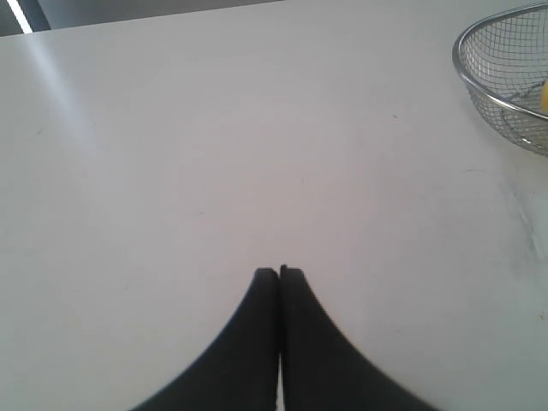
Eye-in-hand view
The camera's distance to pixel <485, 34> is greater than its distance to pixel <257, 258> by 10 cm.
